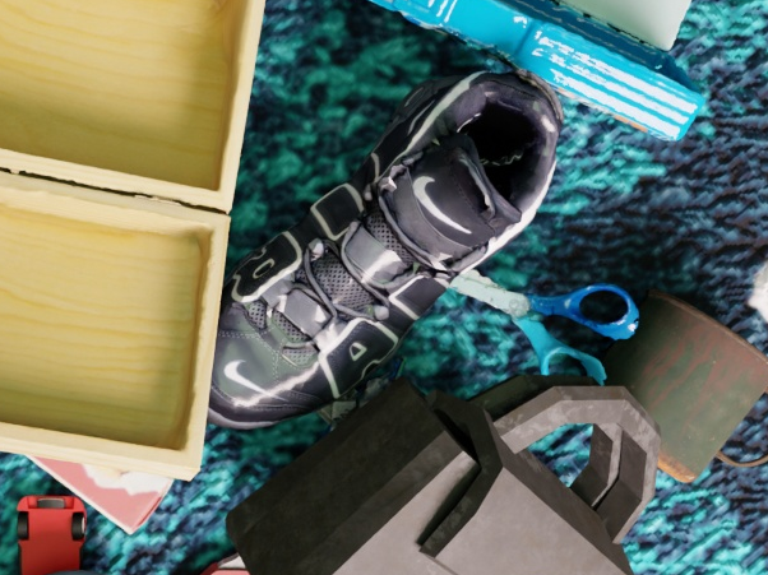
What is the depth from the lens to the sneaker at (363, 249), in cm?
59.7
